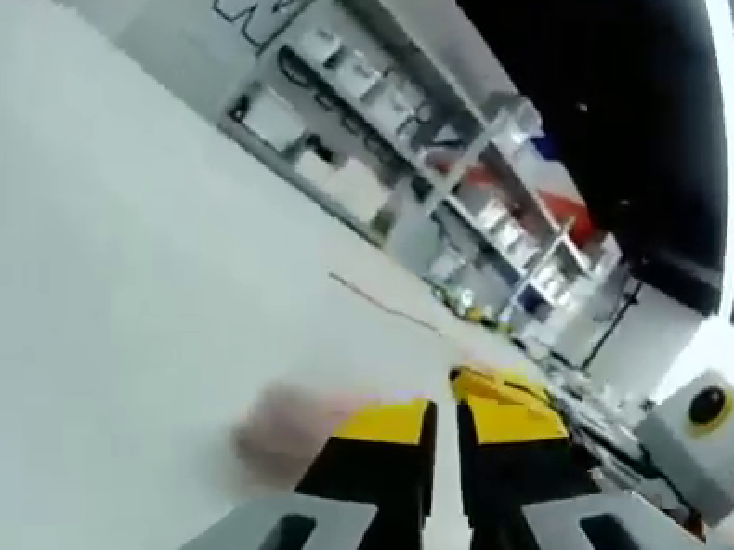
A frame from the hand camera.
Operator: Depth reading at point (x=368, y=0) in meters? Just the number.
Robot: 2.13
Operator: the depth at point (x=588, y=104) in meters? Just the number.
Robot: 3.04
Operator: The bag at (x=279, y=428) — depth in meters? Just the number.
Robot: 0.21
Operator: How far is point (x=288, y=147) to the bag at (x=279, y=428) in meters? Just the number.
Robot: 2.71
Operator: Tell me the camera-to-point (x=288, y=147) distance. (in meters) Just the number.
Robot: 2.68
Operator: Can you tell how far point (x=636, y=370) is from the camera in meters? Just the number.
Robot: 4.22
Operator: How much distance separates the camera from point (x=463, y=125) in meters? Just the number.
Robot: 3.25
